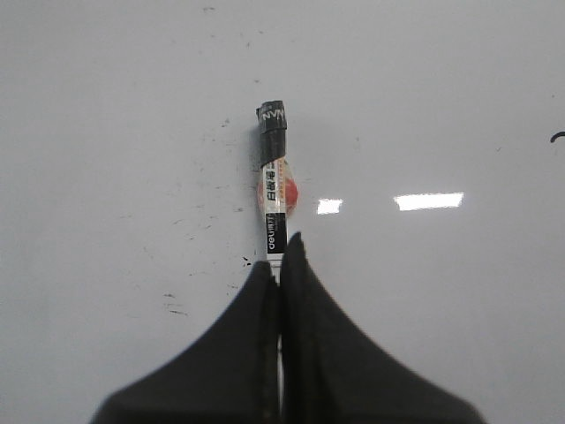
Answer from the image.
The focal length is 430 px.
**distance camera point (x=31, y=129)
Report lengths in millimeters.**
Depth: 341 millimeters.

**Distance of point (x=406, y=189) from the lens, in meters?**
I'd estimate 0.33 meters.

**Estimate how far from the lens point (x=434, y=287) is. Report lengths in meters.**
Close to 0.32 meters.

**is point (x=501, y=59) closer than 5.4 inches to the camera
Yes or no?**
No.

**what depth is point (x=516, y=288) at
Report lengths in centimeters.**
About 32 centimeters from the camera.

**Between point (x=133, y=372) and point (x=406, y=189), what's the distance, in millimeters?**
Straight line: 242 millimeters.

